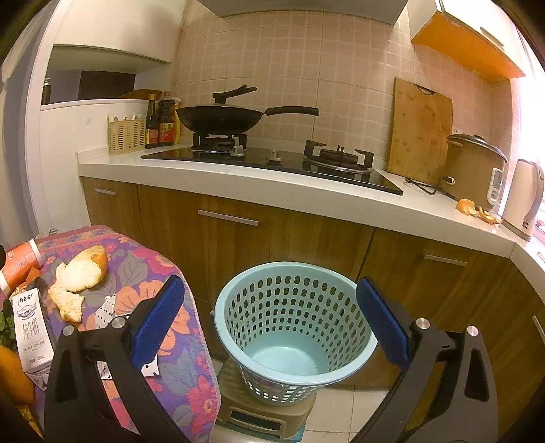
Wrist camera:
1. Less than 33 cm from the camera: is that where the surface at x=219, y=49 is? Answer yes or no.
no
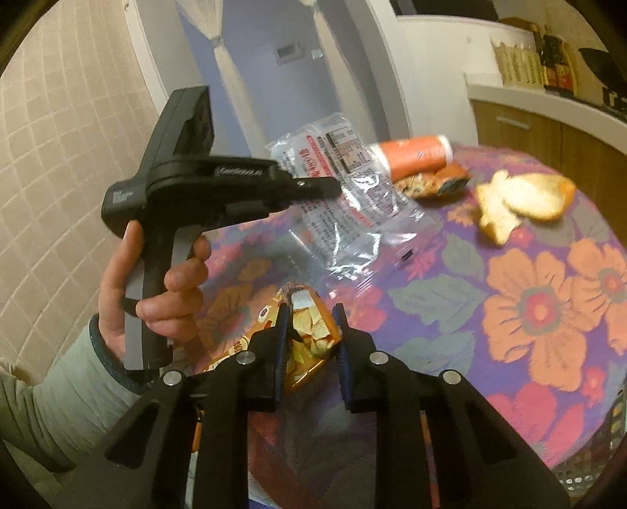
2. Less than 8.9 cm from the camera: is that where the surface at x=322, y=293 is? Answer yes or no.
no
